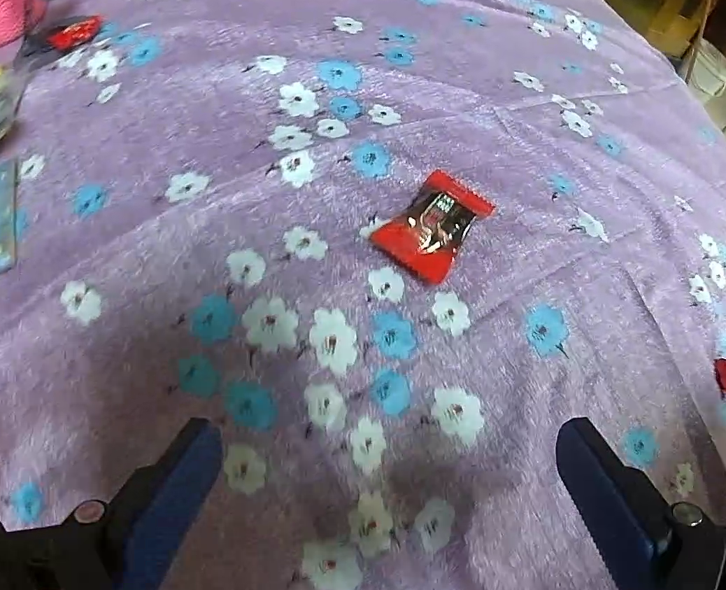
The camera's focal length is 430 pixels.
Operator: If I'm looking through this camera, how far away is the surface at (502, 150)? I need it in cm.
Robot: ~24.5 cm
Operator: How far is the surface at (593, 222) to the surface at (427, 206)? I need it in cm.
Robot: ~11.5 cm
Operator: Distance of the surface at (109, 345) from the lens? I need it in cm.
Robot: ~16.5 cm
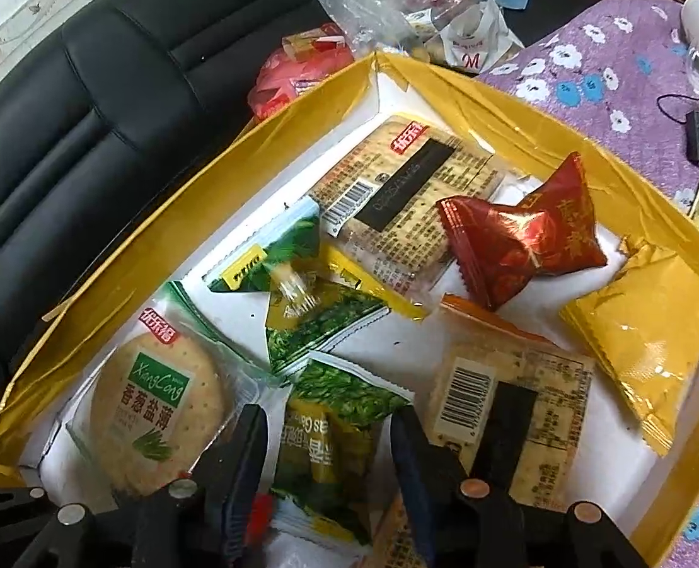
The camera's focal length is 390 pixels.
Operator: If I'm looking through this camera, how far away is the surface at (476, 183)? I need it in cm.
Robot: ~15.8 cm
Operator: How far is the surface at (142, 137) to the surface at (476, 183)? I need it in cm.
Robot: ~80.3 cm
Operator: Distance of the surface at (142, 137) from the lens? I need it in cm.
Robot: ~72.0 cm
